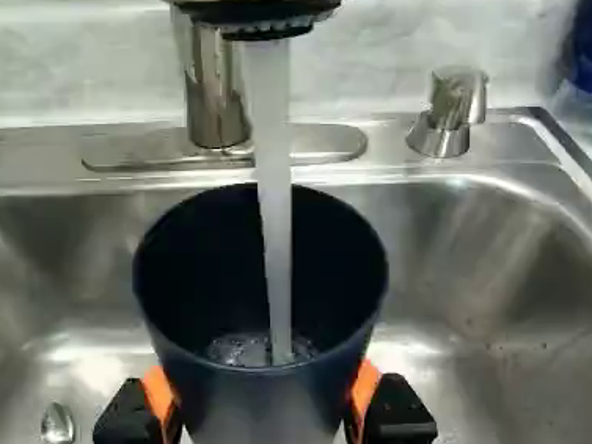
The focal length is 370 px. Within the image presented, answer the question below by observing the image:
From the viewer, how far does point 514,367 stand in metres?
0.335

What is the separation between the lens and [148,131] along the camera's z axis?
1.227 feet

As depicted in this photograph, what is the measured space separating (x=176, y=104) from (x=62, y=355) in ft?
1.019

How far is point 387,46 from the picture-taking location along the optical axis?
39.4 cm

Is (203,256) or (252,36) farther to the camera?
(203,256)

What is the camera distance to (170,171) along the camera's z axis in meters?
0.331

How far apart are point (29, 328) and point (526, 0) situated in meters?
0.583

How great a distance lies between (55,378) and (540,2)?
60.8 centimetres

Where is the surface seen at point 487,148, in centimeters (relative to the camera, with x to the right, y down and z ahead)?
(16.7, -6.2, 36.5)

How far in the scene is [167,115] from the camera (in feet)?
1.340

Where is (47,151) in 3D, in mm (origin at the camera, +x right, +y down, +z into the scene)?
(-239, -68, 357)

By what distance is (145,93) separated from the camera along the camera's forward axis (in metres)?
0.398

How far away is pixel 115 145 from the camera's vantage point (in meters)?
0.356

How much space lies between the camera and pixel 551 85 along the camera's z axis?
0.420 meters

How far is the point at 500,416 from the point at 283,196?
13.95 inches

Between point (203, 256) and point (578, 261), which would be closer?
point (203, 256)

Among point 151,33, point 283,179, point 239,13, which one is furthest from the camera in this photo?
point 151,33

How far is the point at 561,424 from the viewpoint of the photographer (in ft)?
0.909

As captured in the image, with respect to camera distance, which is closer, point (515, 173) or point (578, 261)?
point (578, 261)

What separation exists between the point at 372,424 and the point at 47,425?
0.386 m

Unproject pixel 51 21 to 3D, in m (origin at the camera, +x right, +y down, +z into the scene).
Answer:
(-0.224, -0.181, 0.356)

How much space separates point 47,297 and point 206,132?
0.257m

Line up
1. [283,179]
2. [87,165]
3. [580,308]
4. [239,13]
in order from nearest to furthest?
[239,13], [283,179], [580,308], [87,165]
